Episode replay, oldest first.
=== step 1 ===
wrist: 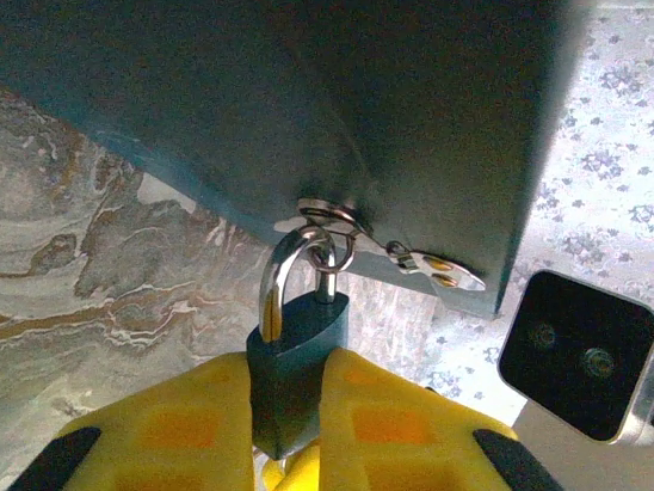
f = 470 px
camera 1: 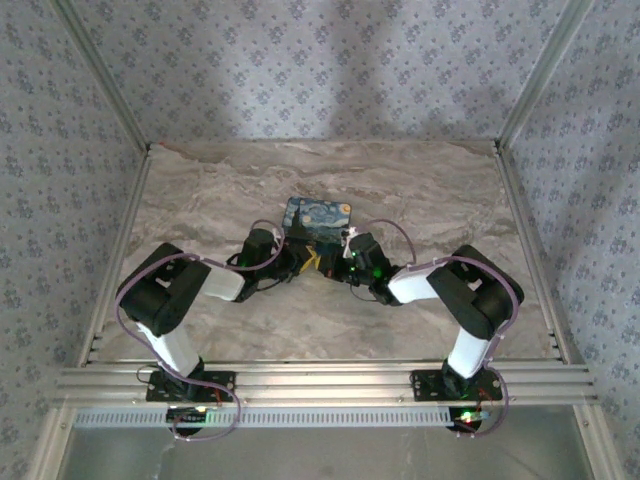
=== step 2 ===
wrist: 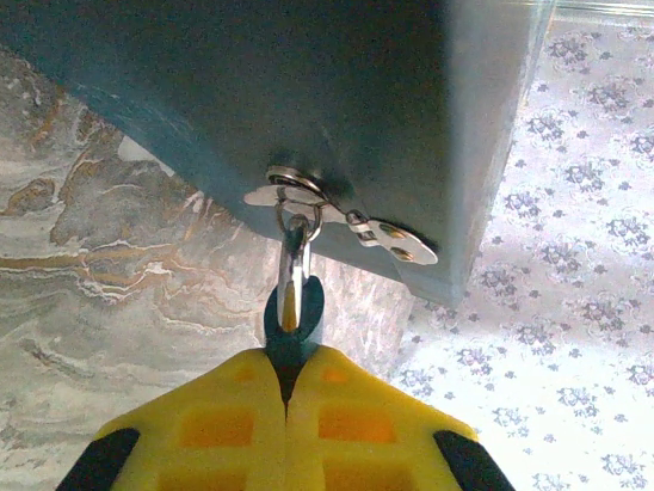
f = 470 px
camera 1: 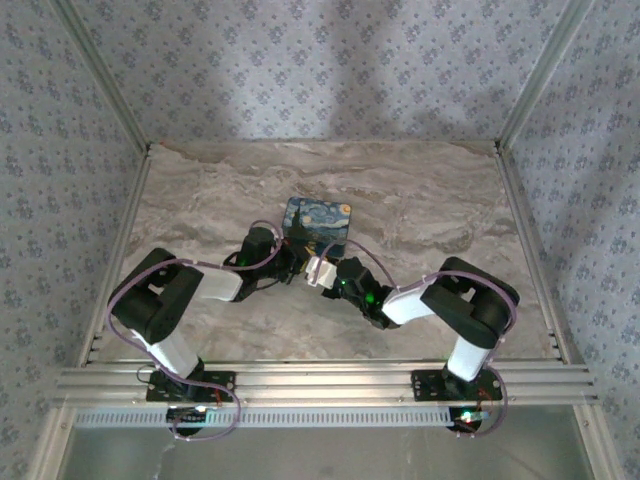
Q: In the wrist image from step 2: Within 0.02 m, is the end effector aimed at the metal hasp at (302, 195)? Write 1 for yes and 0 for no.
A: 0
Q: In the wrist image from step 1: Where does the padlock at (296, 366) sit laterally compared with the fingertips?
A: right 0.002 m
